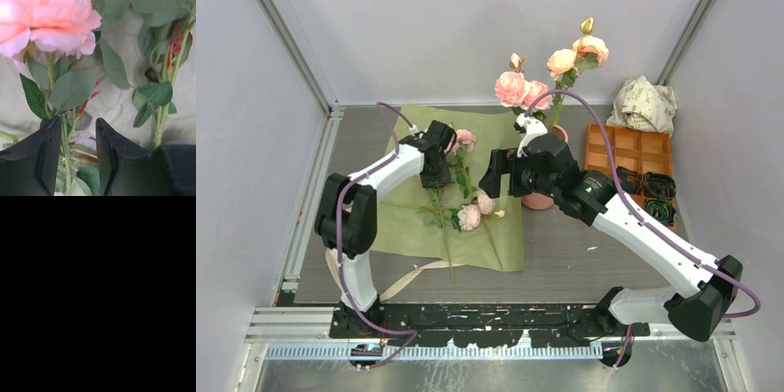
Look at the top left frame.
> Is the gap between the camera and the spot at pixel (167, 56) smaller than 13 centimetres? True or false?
False.
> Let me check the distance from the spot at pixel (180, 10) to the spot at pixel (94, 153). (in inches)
Measured in 3D, the distance from the spot at pixel (180, 10) to the spot at pixel (94, 153) is 6.6 inches.
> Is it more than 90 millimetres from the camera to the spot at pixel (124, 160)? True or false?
False.
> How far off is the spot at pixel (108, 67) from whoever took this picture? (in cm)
Along the camera's viewing axis, the spot at pixel (108, 67) is 16.7 centimetres out.
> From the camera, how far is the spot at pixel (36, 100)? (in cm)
The distance from the camera to the spot at pixel (36, 100) is 15.4 centimetres.
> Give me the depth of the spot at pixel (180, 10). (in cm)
Along the camera's viewing axis, the spot at pixel (180, 10) is 12.9 centimetres out.
